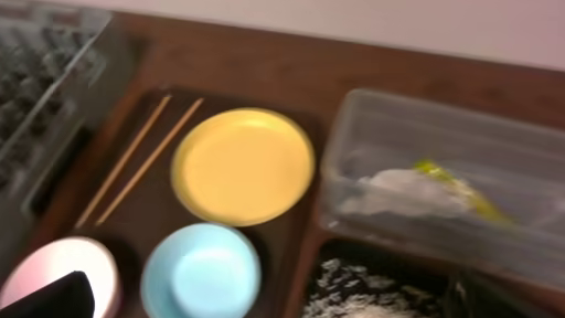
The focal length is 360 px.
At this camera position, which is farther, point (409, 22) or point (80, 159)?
point (409, 22)

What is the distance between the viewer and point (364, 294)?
39.9 cm

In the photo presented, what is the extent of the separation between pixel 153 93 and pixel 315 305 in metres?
0.412

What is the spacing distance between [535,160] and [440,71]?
0.234 metres

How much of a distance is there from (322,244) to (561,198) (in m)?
0.301

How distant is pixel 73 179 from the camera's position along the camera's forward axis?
1.603ft

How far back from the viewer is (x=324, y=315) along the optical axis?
0.384 m

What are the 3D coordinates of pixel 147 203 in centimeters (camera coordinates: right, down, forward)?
(-18.0, 5.9, 46.5)

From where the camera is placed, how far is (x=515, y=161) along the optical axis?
44.0 centimetres

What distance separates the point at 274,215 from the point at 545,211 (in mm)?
334

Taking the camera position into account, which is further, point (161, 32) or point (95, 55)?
point (161, 32)

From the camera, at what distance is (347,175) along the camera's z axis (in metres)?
0.477

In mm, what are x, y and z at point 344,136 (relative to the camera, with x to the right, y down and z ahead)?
(69, -25, 408)

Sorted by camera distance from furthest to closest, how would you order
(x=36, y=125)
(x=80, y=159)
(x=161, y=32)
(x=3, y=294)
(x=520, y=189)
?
(x=161, y=32) > (x=80, y=159) > (x=520, y=189) > (x=36, y=125) > (x=3, y=294)

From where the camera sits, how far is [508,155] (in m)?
0.435

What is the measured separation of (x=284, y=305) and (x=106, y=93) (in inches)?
16.55

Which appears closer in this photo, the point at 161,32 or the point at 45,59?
the point at 45,59

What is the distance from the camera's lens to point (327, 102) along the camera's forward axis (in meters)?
0.571

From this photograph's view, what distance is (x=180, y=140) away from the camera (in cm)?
52.4

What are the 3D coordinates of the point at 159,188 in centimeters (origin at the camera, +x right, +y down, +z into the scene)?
(-16.8, 4.0, 47.8)

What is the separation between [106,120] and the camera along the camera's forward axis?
1.817 feet

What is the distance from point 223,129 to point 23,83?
342mm

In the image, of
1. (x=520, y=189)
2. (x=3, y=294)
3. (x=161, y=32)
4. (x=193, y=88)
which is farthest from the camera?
(x=161, y=32)
